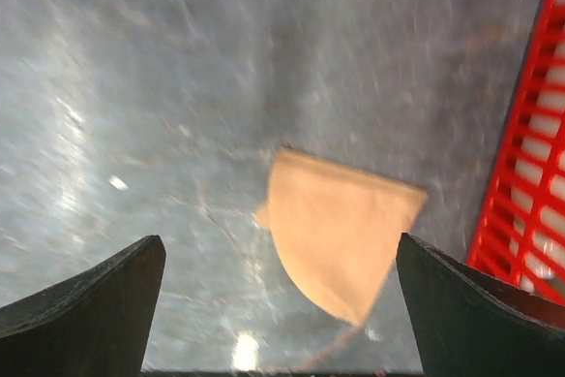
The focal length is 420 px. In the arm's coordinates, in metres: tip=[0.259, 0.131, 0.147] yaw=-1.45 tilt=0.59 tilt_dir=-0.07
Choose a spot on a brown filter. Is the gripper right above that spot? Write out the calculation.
Brown filter: pixel (337, 214)
Spot straight below the gripper: (256, 162)
Error right in the image ~ 0.057 m
Error up in the image ~ -0.040 m
Image right, in the arm's axes = (cos(yaw), sin(yaw)) = (cos(-1.45), sin(-1.45)) = (0.121, -0.993)
Image up, in the arm's axes = (-sin(yaw), cos(yaw)) = (0.993, 0.121)
Move = error right * image right + error up * image up = 0.057 * (0.121, -0.993) + (-0.040) * (0.993, 0.121) = (-0.033, -0.061) m
New position = tip + move = (0.259, 0.131) + (-0.033, -0.061) = (0.226, 0.070) m
Distance to move = sqrt((-0.033)**2 + (-0.061)**2) = 0.069 m
Lined up (within 0.02 m)? 0.069 >= 0.02, so no
